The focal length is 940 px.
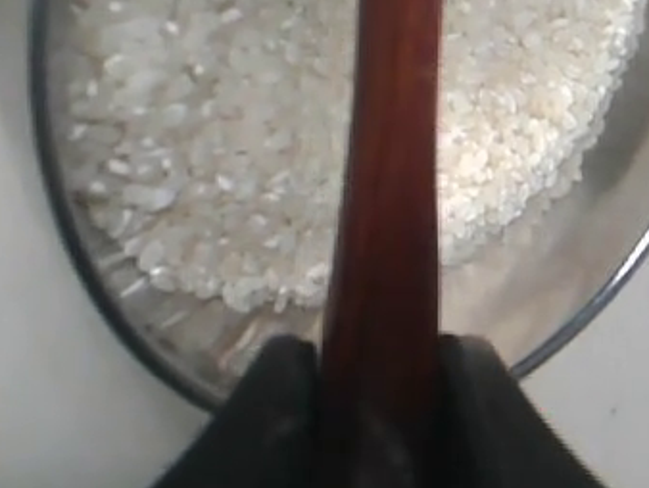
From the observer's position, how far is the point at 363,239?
9.9 cm

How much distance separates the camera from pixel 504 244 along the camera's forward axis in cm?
18.6

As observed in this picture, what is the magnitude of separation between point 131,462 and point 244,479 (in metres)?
0.140

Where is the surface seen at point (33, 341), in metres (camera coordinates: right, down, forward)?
(-0.057, 0.019, 0.193)

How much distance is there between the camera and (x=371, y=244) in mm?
99

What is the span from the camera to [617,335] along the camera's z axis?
304mm

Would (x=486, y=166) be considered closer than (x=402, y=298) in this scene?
No

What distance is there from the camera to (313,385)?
4.12 inches

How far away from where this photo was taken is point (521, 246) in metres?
0.186

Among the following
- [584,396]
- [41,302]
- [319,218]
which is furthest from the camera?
[584,396]

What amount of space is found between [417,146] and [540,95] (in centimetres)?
9.3

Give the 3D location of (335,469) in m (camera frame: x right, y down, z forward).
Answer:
(0.001, 0.024, 0.106)

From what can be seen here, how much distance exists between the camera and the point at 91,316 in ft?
0.650

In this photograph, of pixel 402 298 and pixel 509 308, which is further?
pixel 509 308

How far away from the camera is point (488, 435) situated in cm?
9.2

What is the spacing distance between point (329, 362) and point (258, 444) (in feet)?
0.052

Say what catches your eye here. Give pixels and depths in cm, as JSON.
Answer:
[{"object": "dark wooden spoon", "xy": [394, 116], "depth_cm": 9.6}, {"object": "metal bowl", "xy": [626, 183], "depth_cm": 18.5}]
